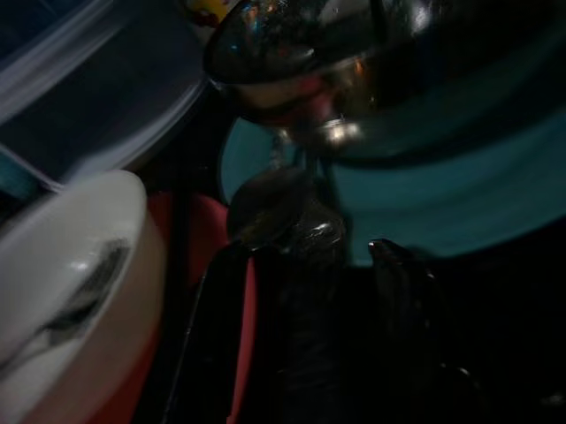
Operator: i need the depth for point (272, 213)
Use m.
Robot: 0.139
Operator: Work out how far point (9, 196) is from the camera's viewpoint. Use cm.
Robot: 35.1
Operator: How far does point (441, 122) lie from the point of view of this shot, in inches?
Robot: 5.3
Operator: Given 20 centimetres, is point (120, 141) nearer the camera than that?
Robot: No.
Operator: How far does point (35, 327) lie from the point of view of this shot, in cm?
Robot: 19.8
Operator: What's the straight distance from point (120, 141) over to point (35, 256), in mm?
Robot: 134
